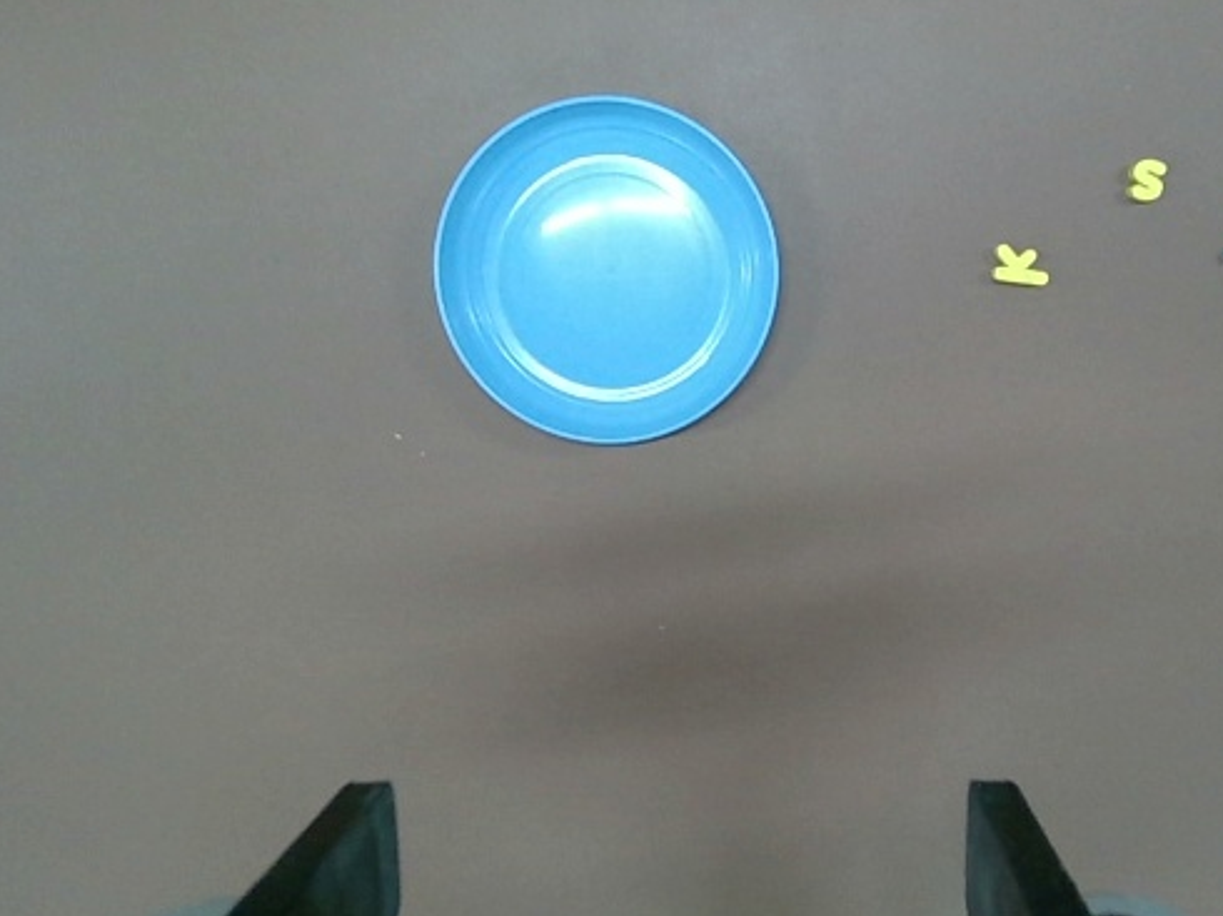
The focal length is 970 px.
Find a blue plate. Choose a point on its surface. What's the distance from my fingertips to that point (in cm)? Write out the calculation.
Where the fingertips would meet: at (686, 803), depth: about 16.4 cm
Blue plate: at (607, 245), depth: about 56.9 cm
Forward = object depth - fingertip depth = 56.9 - 16.4 = 40.5 cm
Right of the fingertips: about -7.1 cm
Down from the fingertips: about -17.5 cm
Distance = sqrt(forward^2 + right^2 + down^2) = sqrt(40.5^2 + (-7.1)^2 + (-17.5)^2) = 44.7 cm
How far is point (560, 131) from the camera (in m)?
0.553
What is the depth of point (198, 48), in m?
0.550
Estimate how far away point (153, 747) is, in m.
0.615
